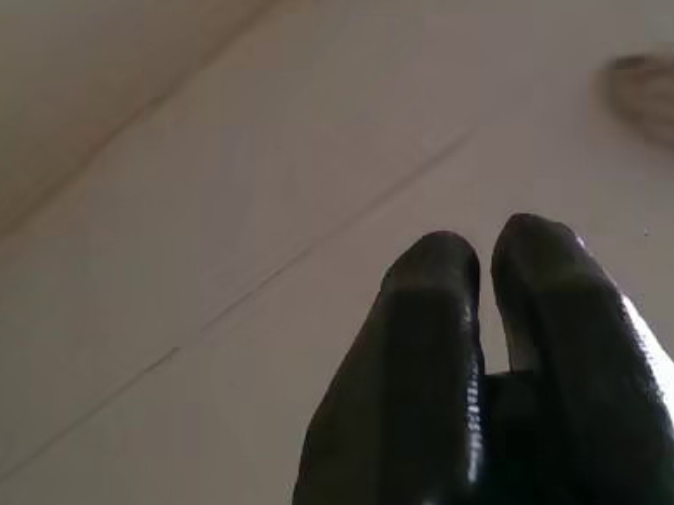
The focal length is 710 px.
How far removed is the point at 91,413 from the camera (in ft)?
2.06

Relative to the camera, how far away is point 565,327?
66 mm

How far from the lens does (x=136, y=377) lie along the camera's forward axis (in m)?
0.60

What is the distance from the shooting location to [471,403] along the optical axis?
6.3 centimetres

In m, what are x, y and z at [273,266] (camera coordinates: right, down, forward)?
(-0.045, 0.009, 0.528)

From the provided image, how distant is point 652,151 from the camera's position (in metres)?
0.38

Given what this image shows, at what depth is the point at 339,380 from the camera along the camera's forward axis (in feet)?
0.24

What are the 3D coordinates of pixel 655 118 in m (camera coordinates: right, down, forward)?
(0.181, -0.076, 0.376)

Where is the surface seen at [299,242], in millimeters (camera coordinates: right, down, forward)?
(-26, -8, 518)

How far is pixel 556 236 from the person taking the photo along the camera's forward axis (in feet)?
0.27

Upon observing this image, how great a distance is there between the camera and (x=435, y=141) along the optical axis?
0.47 metres

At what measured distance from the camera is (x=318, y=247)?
50.6cm
